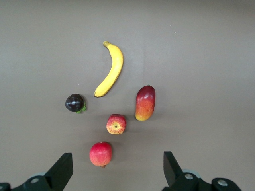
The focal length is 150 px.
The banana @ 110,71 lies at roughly 511 mm from the camera.
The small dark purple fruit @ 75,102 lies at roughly 499 mm from the camera.
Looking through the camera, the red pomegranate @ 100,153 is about 506 mm away.
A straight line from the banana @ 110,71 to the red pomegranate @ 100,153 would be 273 mm long.
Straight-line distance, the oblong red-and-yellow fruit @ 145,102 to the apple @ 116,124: 116 mm.
